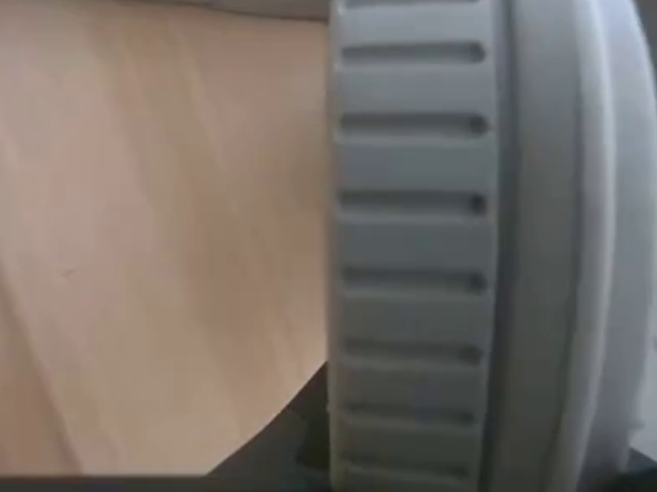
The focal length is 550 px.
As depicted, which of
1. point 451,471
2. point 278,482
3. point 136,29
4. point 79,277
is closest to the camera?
point 278,482

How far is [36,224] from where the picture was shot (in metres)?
0.143

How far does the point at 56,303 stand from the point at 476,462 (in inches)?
4.79

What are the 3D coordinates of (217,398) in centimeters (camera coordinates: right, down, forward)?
(-3.2, 4.5, 15.9)

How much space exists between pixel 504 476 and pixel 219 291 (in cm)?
12.1

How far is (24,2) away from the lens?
151 mm

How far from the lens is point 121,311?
150mm

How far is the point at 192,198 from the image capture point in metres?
0.166

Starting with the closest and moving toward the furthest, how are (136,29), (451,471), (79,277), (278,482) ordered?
(278,482) → (451,471) → (79,277) → (136,29)

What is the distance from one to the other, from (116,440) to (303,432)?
0.099 metres

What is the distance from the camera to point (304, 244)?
0.183 meters

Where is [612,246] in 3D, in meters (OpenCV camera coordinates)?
(0.029, 0.000, 0.053)

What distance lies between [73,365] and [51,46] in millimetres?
87

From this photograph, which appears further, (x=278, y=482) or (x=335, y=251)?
(x=335, y=251)

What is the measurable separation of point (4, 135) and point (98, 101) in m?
0.026

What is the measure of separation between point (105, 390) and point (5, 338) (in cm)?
4.9

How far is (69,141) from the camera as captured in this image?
0.151 metres

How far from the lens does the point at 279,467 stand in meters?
0.058

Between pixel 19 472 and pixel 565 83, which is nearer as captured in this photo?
pixel 565 83

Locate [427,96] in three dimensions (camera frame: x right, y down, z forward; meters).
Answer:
(0.010, -0.015, 0.055)

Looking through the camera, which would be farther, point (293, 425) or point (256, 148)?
point (256, 148)

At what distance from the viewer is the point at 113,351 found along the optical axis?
0.485 ft

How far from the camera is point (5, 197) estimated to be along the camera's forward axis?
14.1cm
